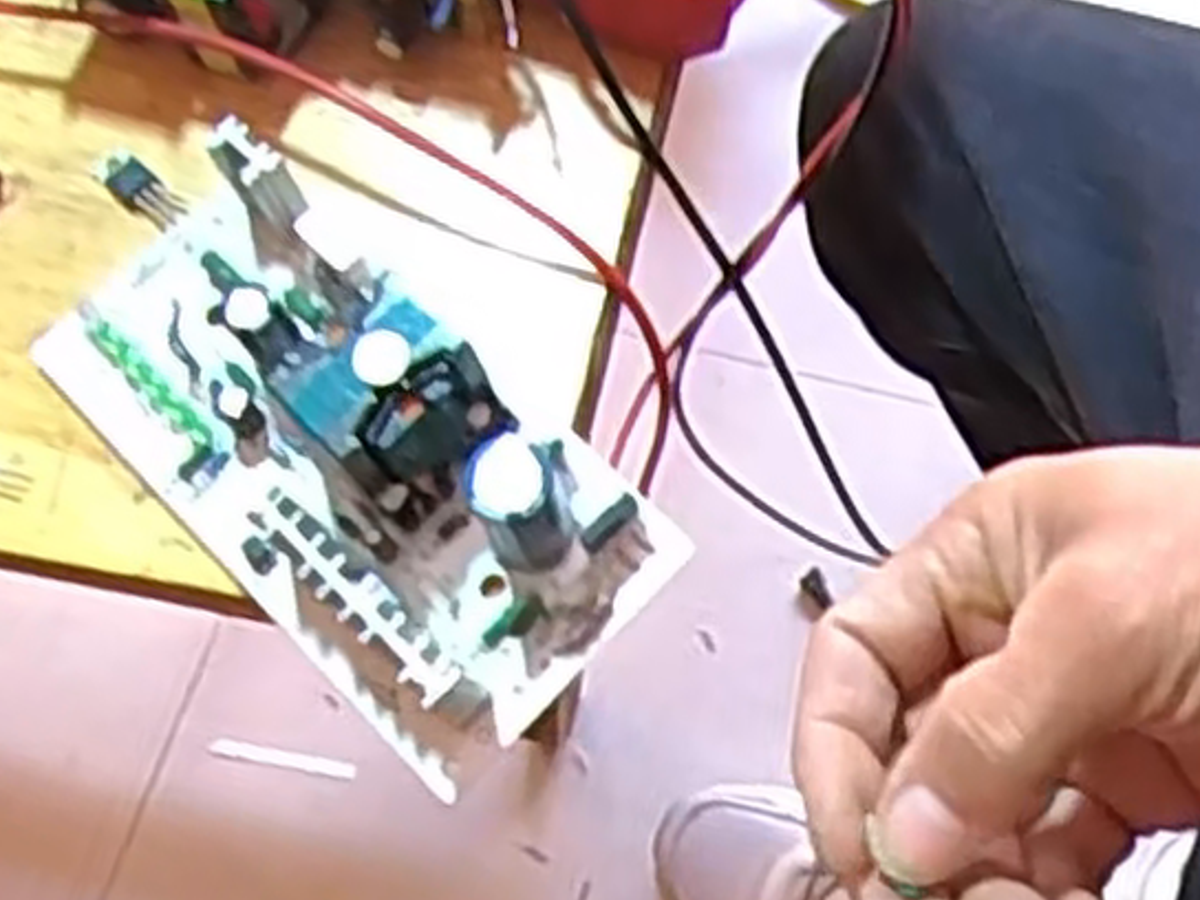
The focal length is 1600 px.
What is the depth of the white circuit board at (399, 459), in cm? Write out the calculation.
Edges: (130, 264), (576, 684)
True size ≈ 12.9 cm
Size in the image = √((576 − 130)² + (684 − 264)²) = 613 px
Distance from the camera = focal length × true size / size in the image = 1600 × 12.9 / 613 = 33.7 cm
